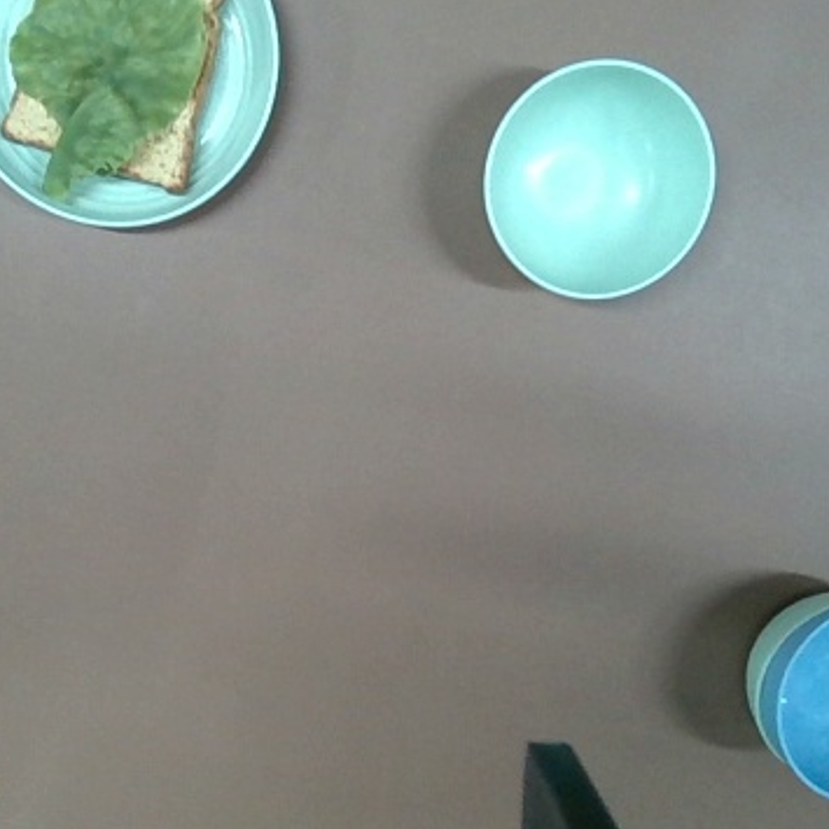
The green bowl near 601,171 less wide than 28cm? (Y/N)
Y
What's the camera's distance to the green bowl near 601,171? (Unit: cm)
56.5cm
